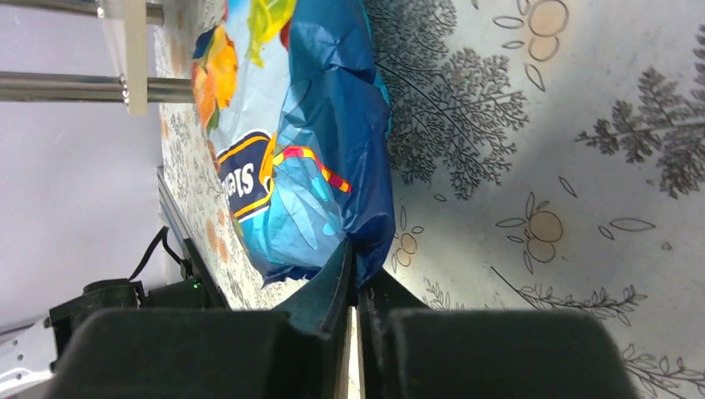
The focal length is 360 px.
the bag seen at (308, 150) vs the spot at (224, 44), which is further away
Answer:
It's the spot at (224, 44).
What is the Euclidean distance between the bag seen at (308, 150) and the spot at (4, 125) (inches)?
Answer:
24 inches or so.
Work out which of the spot at (4, 125) and the spot at (495, 190) is closer to the camera.
Answer:
Looks like the spot at (495, 190).
Of the two, the spot at (337, 230) and the spot at (59, 64), which is closest to the camera?
Answer:
Closer: the spot at (337, 230)
The spot at (308, 198) or the spot at (110, 222): which one is nearer the camera?
Answer:
That would be the spot at (308, 198).
Tell me how far it is between the spot at (110, 222) and the spot at (495, 190). Measure in inches.
Answer:
roughly 29 inches
Can you estimate how far the spot at (308, 198) is from the spot at (59, 64) (inches)?
Answer:
About 23 inches, straight-line.
Judging from the image, how far is the spot at (337, 230) from the spot at (224, 44) (inches)?
Answer:
approx 5 inches
